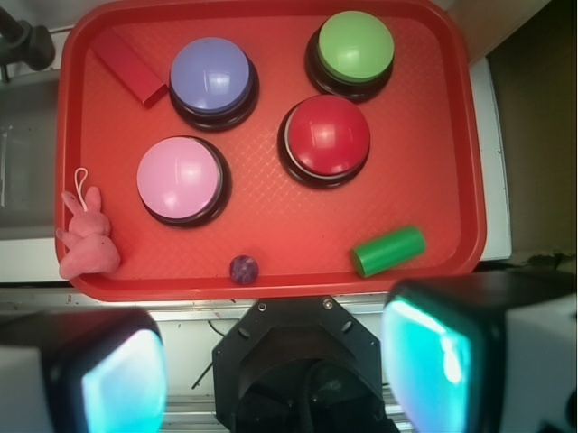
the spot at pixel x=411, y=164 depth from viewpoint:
29.4 centimetres.
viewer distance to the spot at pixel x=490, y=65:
30.9 centimetres.
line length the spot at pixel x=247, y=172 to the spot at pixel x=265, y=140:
3.7 centimetres.
